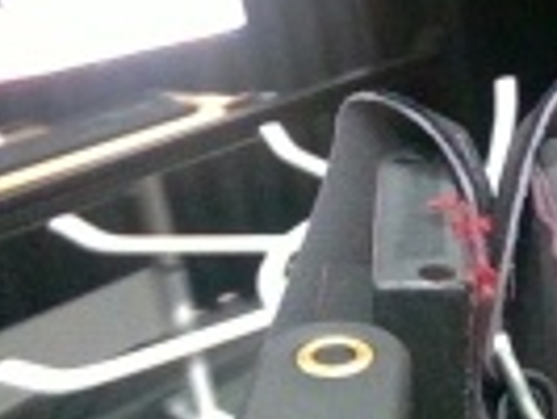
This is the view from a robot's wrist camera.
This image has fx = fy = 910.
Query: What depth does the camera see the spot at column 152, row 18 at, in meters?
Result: About 1.84 meters
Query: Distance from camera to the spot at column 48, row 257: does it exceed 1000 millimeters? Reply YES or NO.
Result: YES
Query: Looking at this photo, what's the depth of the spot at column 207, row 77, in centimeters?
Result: About 245 centimeters
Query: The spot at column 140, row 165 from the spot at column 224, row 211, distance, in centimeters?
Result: About 131 centimeters
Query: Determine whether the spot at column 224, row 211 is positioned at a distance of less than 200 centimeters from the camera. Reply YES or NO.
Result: NO
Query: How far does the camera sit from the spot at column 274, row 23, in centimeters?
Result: About 255 centimeters
